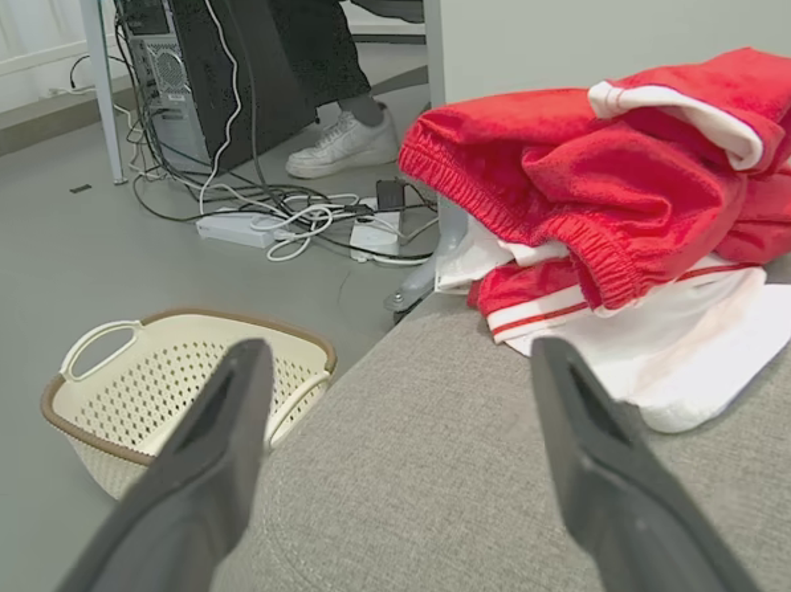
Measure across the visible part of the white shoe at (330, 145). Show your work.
Actual span ≈ 26.2 cm
Endpoints: (291, 154), (395, 131)
Apparent span = √((395 - 291)² + (154 - 131)²) = 107 px
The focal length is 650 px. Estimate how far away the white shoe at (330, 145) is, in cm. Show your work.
Distance from the camera = focal length · actual span / apparent span = 650 · 26.2 / 107 = 159.2 cm
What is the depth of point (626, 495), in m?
0.073
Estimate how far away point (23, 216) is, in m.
1.594
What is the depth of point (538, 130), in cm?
31.2
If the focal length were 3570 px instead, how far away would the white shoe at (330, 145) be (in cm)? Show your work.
Distance from the camera = focal length · actual span / apparent span = 3570 · 26.2 / 107 = 874.1 cm
